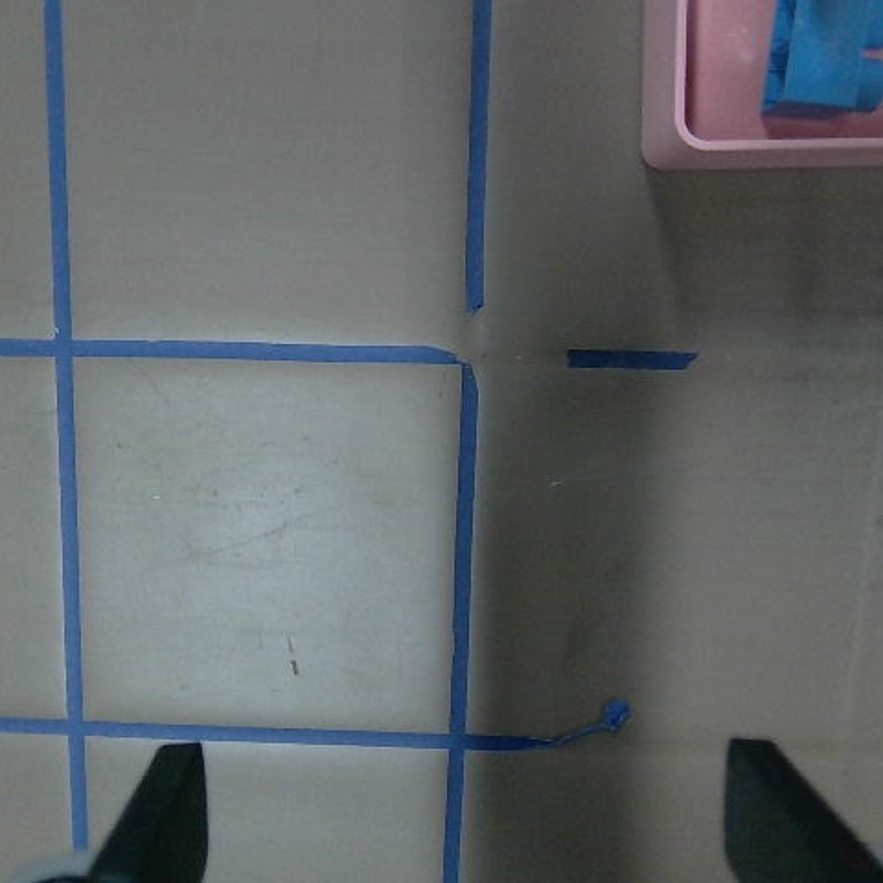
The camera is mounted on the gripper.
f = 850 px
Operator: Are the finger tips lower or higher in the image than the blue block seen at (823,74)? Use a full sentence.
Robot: In the image, the finger tips appear lower than the blue block seen at (823,74).
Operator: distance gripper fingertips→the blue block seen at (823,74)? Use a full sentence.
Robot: The Euclidean distance from the gripper fingertips to the blue block seen at (823,74) is 42.1cm.
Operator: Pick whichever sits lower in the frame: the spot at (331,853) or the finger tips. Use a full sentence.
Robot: The spot at (331,853) is lower in the frame.
